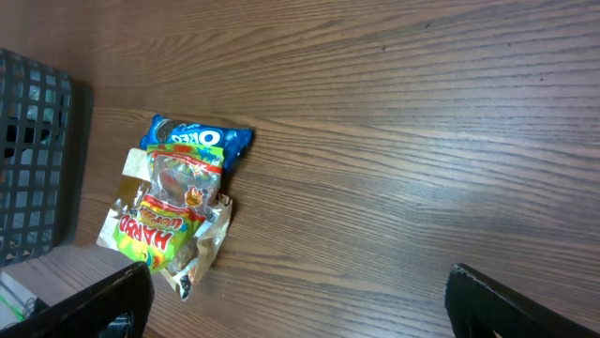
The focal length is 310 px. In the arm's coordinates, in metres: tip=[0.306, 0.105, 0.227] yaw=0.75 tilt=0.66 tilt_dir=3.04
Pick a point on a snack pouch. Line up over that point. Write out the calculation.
Snack pouch: pixel (170, 131)
Spot straight below the gripper: (406, 214)
Offset right in the picture ≈ -0.309 m
Offset up in the picture ≈ 0.102 m
Picture right, in the arm's axes = (cos(yaw), sin(yaw)) = (cos(0.75), sin(0.75)) = (0.732, 0.682)
Picture up, in the arm's axes = (-sin(yaw), cos(yaw)) = (-0.682, 0.732)
Move = offset right · picture right + offset up · picture up = -0.309 · (0.732, 0.682) + 0.102 · (-0.682, 0.732) = (-0.296, -0.136) m
New position = tip + move = (0.306, 0.105) + (-0.296, -0.136) = (0.010, -0.031) m
Length of the move = √((-0.296)² + (-0.136)²) = 0.326 m
Lined up before the move (within 0.02 m)? 0.326 ≥ 0.02, so no
